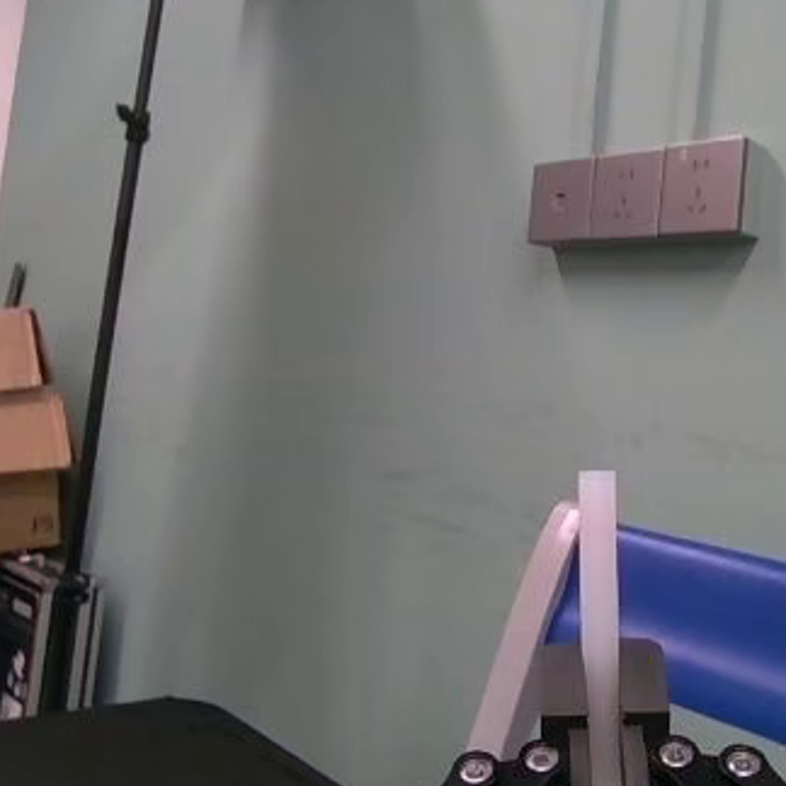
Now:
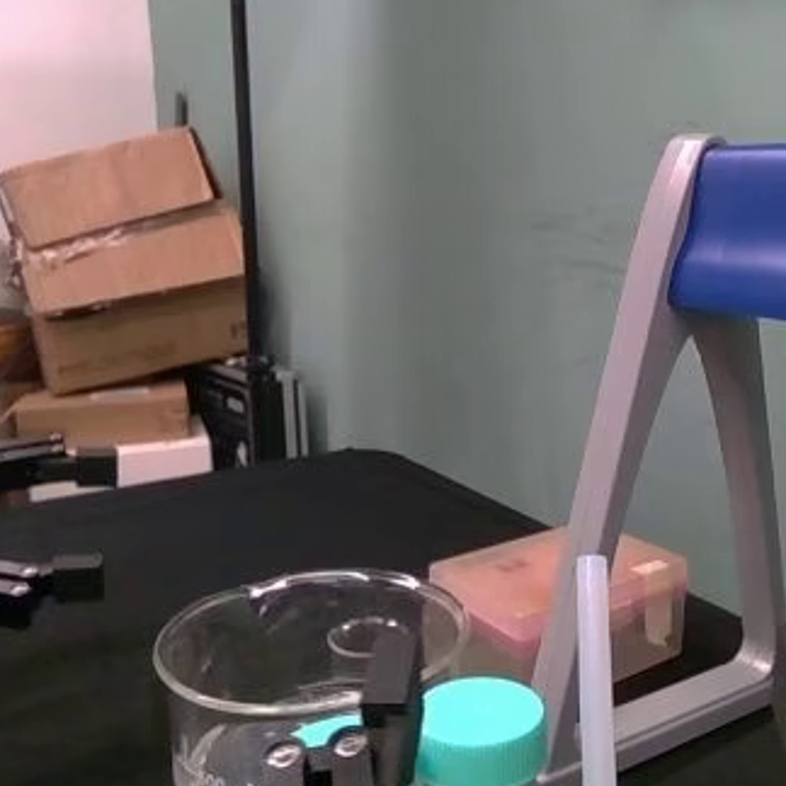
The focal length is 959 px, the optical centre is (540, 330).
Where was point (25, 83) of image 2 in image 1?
out of view
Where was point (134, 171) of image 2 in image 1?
out of view
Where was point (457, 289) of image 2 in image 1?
[292, 521]
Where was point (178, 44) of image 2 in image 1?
[28, 218]
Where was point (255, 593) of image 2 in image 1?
out of view
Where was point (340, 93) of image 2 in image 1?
[200, 306]
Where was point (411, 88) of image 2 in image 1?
[275, 318]
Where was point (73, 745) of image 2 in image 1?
out of view
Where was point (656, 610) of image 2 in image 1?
out of view
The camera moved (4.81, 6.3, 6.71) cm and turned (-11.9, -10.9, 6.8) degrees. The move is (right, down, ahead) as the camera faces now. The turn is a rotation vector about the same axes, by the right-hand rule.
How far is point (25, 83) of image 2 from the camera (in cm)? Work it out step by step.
Same point in image 1: out of view, so can't triangulate
Estimated depth ≈ 246.0 cm
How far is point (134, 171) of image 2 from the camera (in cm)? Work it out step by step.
Same point in image 1: out of view, so can't triangulate
Estimated depth ≈ 181.3 cm
